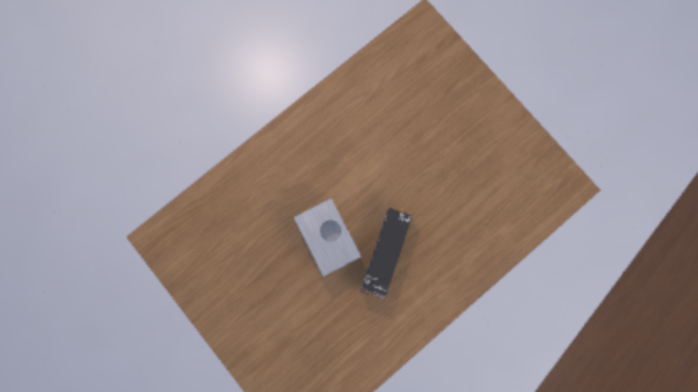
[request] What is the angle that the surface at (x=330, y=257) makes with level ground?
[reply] 0 deg
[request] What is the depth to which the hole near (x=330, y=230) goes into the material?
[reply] 0.9 inches
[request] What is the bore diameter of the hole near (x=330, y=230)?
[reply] 1.0 inches
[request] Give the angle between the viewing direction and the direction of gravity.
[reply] 5 deg
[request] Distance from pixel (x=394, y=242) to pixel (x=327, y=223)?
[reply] 3.3 inches
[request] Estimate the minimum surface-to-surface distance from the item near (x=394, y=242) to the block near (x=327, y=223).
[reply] 0.5 inches
